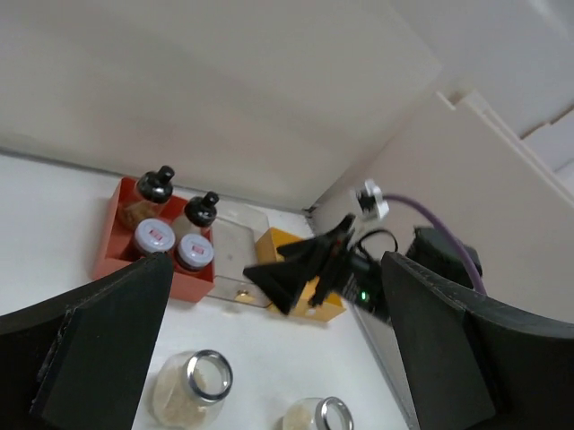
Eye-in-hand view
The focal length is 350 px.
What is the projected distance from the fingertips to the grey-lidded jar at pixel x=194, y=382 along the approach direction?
35 millimetres

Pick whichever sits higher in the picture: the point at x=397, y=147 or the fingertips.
The point at x=397, y=147

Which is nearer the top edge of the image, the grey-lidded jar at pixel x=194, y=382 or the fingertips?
The fingertips

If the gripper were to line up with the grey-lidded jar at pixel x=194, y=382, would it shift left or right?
Left

